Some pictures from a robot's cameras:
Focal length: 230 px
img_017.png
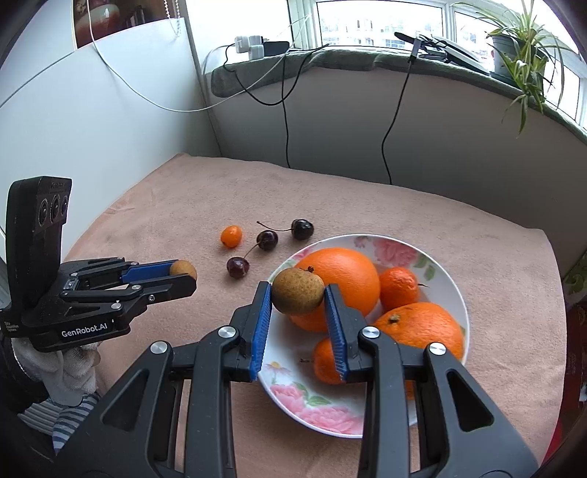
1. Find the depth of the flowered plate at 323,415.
11.3 cm
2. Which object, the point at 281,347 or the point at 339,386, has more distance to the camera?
the point at 281,347
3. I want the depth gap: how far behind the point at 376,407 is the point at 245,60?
41.7 cm
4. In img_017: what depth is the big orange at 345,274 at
14.9 cm
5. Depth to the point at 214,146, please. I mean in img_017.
63.9 cm
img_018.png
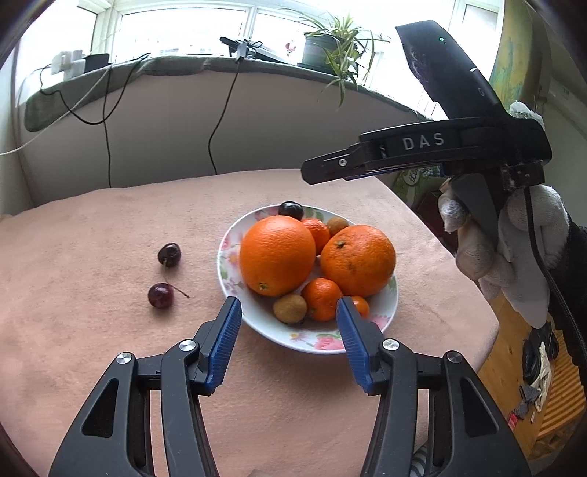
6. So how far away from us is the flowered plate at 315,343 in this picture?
15.7 cm
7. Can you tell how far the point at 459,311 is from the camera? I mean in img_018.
23.9 cm
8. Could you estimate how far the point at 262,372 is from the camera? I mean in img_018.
15.5 cm
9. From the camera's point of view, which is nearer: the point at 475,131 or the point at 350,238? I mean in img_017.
the point at 350,238
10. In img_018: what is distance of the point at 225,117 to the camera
39.5 cm
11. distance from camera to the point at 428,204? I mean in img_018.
73.3 cm
